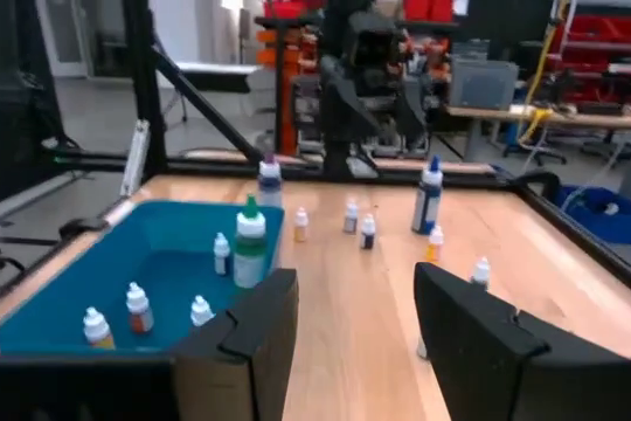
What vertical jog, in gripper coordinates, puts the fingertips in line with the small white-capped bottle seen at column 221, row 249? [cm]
13.6 down
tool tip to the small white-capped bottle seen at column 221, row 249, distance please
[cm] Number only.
34.8
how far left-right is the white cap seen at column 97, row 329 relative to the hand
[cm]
19.0 to the left
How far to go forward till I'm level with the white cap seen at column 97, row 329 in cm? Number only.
15.2
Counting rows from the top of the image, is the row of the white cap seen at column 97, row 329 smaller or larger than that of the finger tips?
larger
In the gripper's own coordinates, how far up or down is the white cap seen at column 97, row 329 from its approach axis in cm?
13.6 down
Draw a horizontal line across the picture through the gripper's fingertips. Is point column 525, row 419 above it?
no
